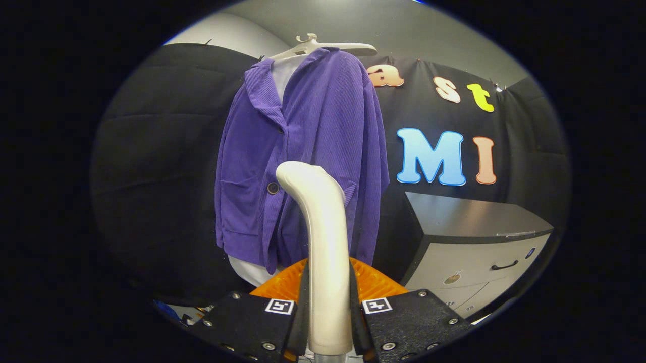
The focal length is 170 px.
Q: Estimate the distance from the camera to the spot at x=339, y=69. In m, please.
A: Depth: 0.255 m.
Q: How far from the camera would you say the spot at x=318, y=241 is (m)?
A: 0.122 m or so.
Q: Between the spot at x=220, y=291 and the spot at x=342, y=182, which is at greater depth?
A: I think the spot at x=220, y=291.
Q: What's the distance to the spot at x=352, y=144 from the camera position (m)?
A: Somewhere near 0.270 m.
